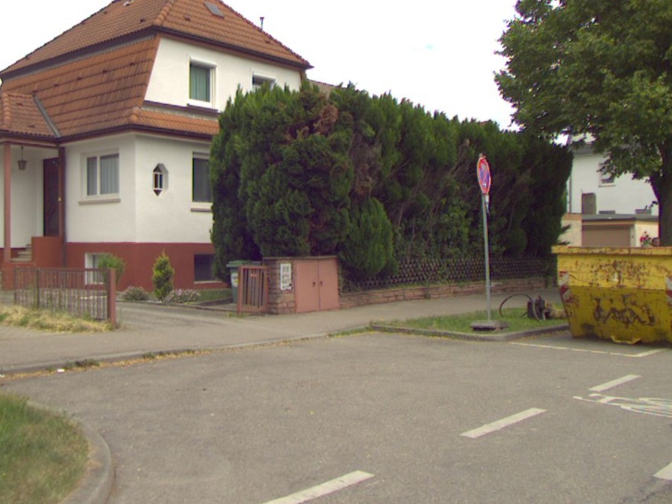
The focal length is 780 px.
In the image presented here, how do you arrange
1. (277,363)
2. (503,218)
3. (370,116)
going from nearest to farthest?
(277,363) → (370,116) → (503,218)

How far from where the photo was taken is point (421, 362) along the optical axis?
10307mm

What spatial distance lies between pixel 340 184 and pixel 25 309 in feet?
21.8

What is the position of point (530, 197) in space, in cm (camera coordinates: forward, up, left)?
(2382, 152, -539)

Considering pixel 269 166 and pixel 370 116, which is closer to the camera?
pixel 269 166

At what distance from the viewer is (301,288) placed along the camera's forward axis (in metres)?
15.9

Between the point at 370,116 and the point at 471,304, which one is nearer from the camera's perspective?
the point at 370,116

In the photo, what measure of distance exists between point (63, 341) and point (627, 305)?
28.4ft

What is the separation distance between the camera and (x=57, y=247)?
69.6ft

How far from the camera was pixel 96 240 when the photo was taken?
20627mm

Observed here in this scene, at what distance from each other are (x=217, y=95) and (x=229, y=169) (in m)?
5.51

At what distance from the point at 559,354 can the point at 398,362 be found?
2574 millimetres

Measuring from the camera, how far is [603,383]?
9.13 metres

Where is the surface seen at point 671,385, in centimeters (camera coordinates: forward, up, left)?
(921, -136, -348)

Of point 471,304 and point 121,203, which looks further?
point 121,203

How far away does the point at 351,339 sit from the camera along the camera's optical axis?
12075 mm

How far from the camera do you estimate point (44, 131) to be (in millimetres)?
20588

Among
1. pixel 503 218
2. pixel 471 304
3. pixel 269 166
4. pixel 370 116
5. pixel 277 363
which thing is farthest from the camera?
pixel 503 218

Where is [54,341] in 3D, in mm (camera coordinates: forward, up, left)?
(9835, -1156, 3708)

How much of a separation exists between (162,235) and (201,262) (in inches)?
74.0

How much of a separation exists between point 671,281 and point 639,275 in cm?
48

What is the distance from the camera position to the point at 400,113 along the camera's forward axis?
17590 millimetres

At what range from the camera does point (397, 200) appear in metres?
18.5
